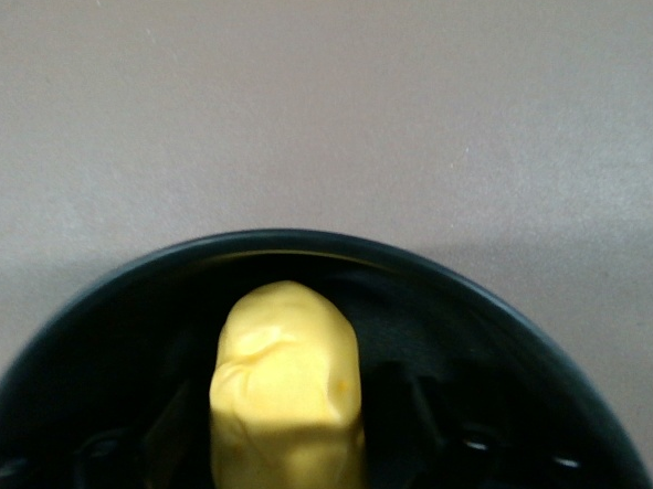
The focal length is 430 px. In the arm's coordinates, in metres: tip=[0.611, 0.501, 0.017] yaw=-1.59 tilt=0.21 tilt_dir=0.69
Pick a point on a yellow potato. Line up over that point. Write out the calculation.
Yellow potato: at (286, 380)
Going straight down, the gripper lands at: (303, 389)
Error right in the picture ≈ 0.005 m (measured parallel to the ground, though from here the point appears left of the landing spot)
Error up in the picture ≈ 0.017 m
Picture right, in the arm's axes = (cos(yaw), sin(yaw)) = (cos(-1.59), sin(-1.59)) = (-0.019, -1.000)
Picture up, in the arm's axes = (-sin(yaw), cos(yaw)) = (1.000, -0.019)
Move = error right × picture right + error up × picture up = 0.005 × (-0.019, -1.000) + 0.017 × (1.000, -0.019) = (0.017, -0.005) m
New position = tip + move = (0.611, 0.501) + (0.017, -0.005) = (0.628, 0.496) m
Distance to move = √(0.017² + (-0.005)²) = 0.018 m
Lined up to begin with (within 0.02 m)? 0.018 < 0.02, so yes
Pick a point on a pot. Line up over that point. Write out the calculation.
Pot: at (96, 342)
Going straight down, the gripper lands at: (303, 389)
Error right in the picture ≈ -0.053 m
Error up in the picture ≈ 0.027 m
Picture right, in the arm's axes = (cos(yaw), sin(yaw)) = (cos(-1.59), sin(-1.59)) = (-0.019, -1.000)
Picture up, in the arm's axes = (-sin(yaw), cos(yaw)) = (1.000, -0.019)
Move = error right × picture right + error up × picture up = -0.053 × (-0.019, -1.000) + 0.027 × (1.000, -0.019) = (0.028, 0.052) m
New position = tip + move = (0.611, 0.501) + (0.028, 0.052) = (0.639, 0.553) m
Distance to move = √(0.028² + 0.052²) = 0.059 m
Lined up to begin with (within 0.02 m)? 0.059 ≥ 0.02, so no
